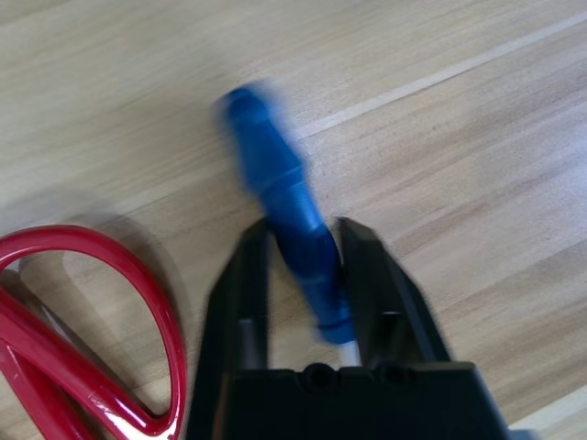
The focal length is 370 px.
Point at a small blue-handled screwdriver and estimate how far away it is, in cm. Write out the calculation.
Pixel: (280, 183)
Opposite edges: (272, 228), (316, 206)
Size in the image = √((316 - 272)² + (228 - 206)²) = 49 px
True size ≈ 1.7 cm
Distance = focal length · true size / size in the image = 370 · 1.7 / 49 = 12.8 cm
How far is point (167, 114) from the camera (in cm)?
13.4
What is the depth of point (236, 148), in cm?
13.5
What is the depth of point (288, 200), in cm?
11.9
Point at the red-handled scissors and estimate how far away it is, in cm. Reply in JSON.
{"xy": [101, 348], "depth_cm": 14.6}
